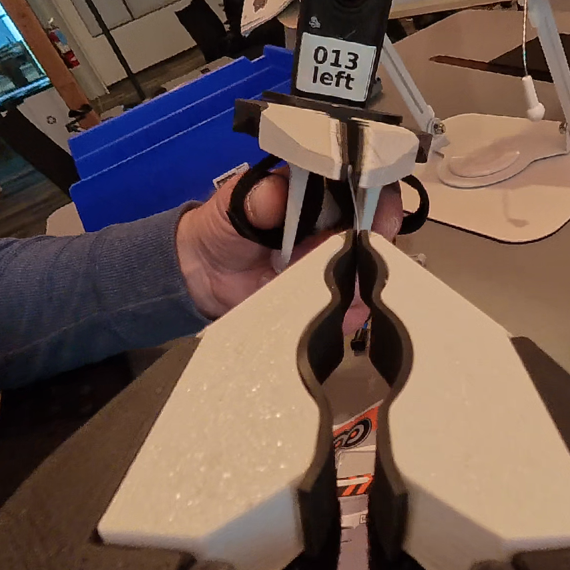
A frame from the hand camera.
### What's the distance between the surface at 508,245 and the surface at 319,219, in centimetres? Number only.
20

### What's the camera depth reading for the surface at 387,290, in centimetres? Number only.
11

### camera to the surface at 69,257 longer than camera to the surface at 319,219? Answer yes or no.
yes

